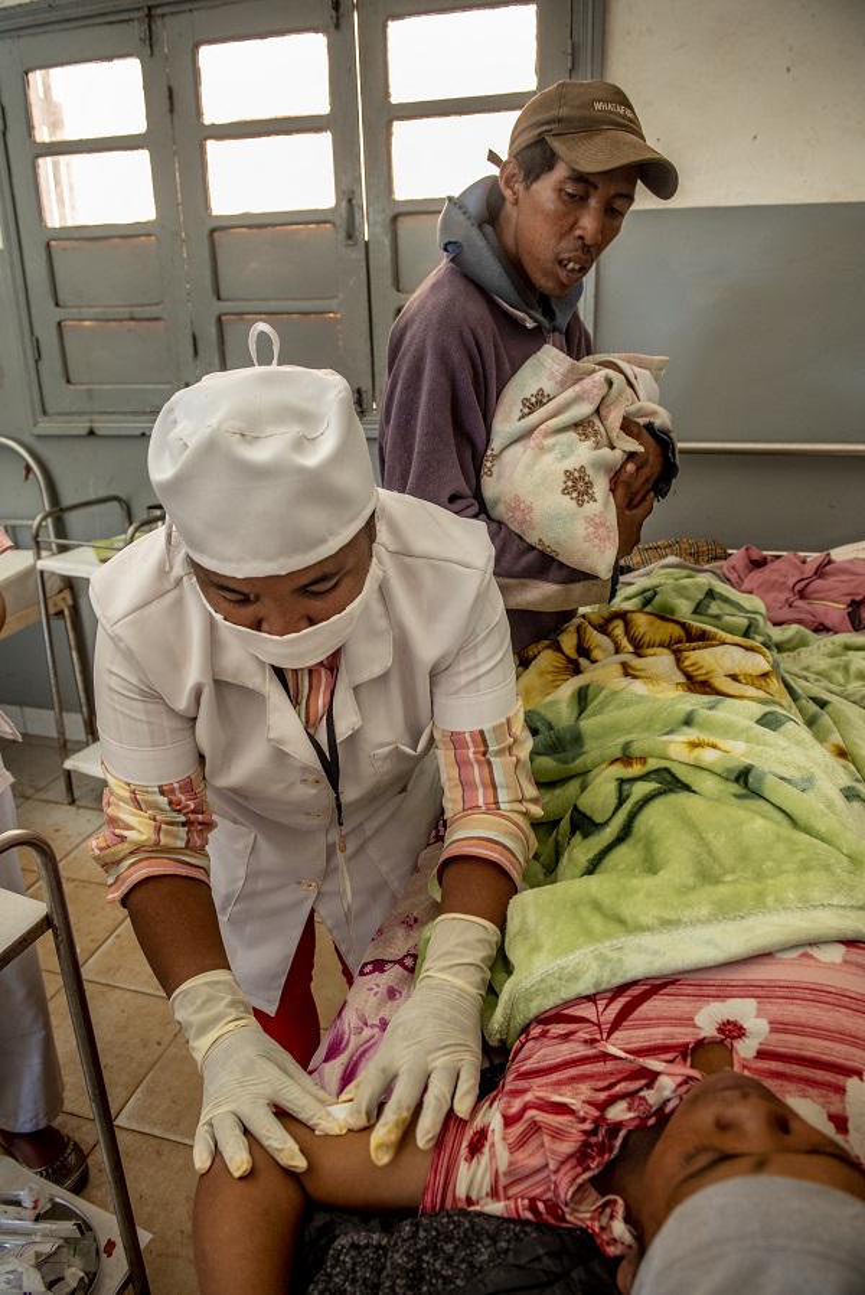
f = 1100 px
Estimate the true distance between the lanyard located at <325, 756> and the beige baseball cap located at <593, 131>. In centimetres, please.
84.1 cm
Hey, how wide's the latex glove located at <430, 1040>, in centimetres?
9.0 cm
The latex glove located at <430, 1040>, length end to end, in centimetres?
24.8 cm
